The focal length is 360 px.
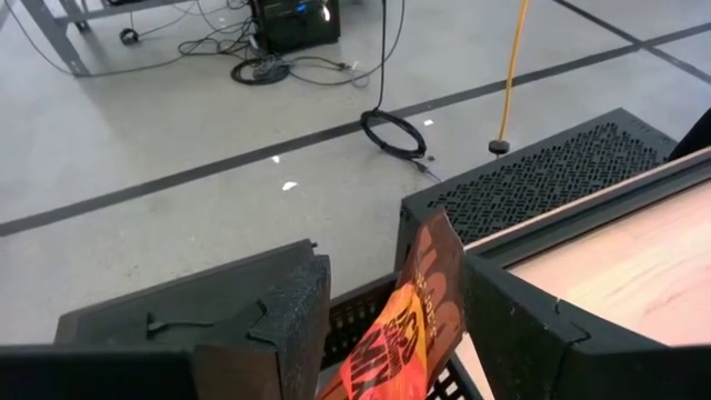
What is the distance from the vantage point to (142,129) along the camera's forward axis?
168.7cm

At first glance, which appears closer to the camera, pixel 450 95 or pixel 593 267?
pixel 593 267

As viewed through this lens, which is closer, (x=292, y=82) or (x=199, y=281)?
(x=199, y=281)

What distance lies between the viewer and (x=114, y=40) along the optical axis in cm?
222.8

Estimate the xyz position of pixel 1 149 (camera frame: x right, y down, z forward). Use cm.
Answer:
(-162.0, -24.6, 161.7)

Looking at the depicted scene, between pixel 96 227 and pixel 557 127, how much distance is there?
195.1 centimetres

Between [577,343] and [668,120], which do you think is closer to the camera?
[577,343]

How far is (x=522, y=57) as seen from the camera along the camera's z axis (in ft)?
6.599

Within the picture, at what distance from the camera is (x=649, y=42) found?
2085 millimetres

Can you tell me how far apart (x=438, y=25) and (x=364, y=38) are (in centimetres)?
49.9

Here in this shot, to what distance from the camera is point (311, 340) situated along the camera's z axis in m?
0.082

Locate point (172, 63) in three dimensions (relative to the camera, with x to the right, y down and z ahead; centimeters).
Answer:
(-106.7, -80.3, 204.8)

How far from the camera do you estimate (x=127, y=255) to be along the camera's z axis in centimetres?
124.6

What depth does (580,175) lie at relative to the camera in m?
0.684

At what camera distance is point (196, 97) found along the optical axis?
6.007 feet

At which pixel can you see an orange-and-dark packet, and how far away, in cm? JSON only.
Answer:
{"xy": [411, 306], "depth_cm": 16.6}

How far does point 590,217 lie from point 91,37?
293.4cm

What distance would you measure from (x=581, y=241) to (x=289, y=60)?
2.037 metres
